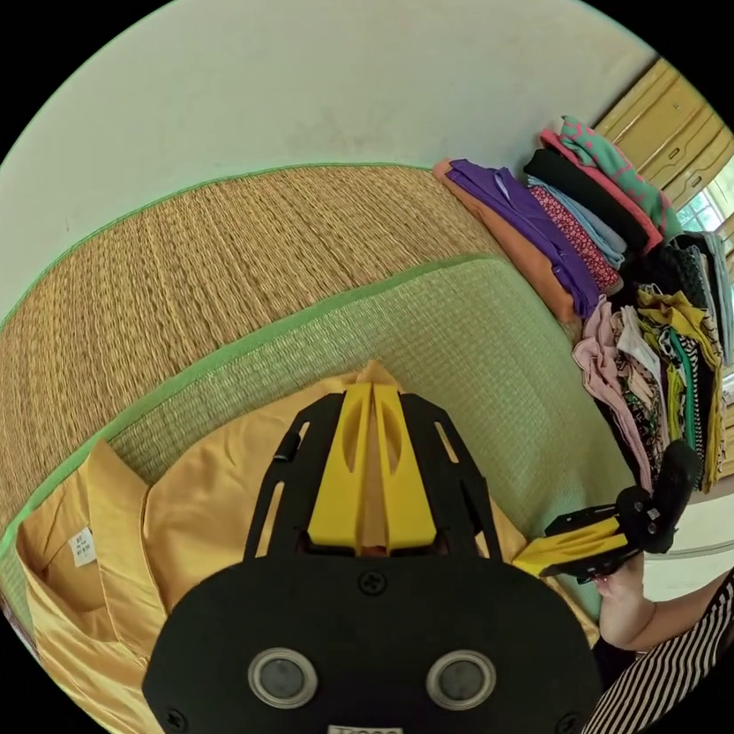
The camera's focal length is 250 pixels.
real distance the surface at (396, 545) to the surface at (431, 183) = 68.0 cm
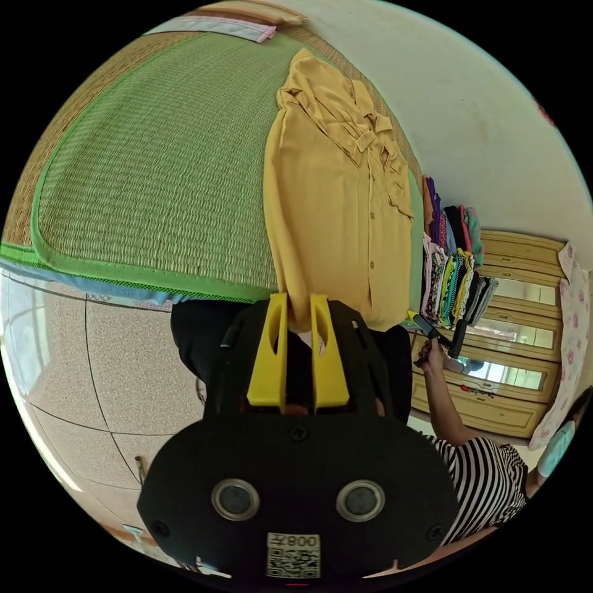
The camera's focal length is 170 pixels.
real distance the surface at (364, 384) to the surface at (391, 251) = 51.7 cm
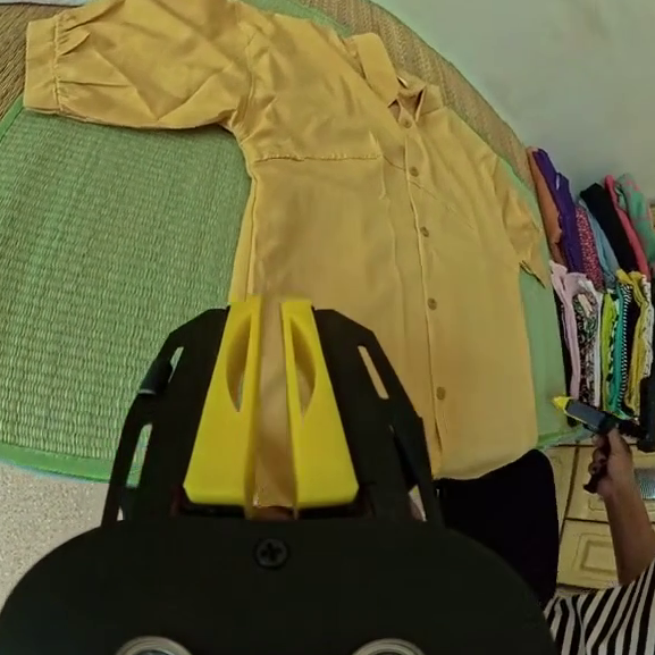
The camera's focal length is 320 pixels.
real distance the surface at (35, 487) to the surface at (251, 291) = 87.2 cm
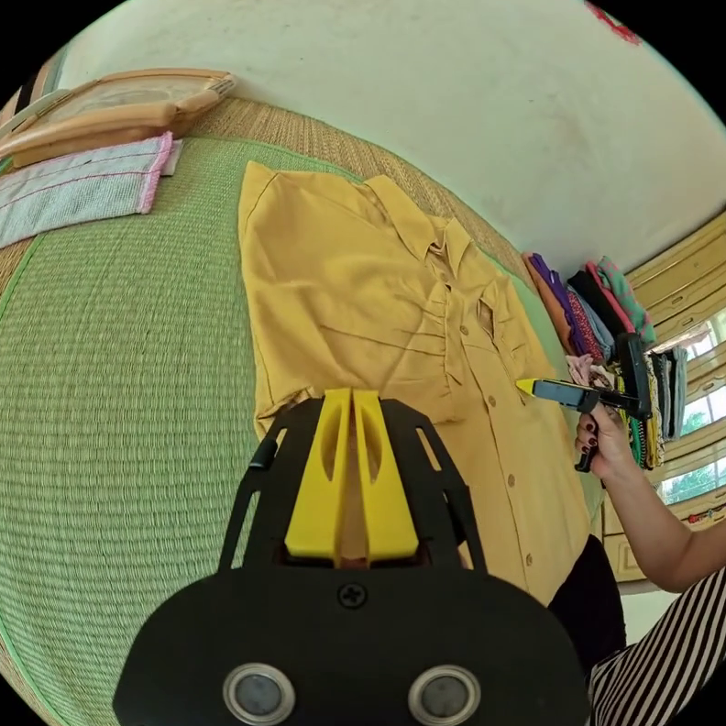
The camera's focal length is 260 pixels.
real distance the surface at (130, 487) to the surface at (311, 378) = 15.5 cm
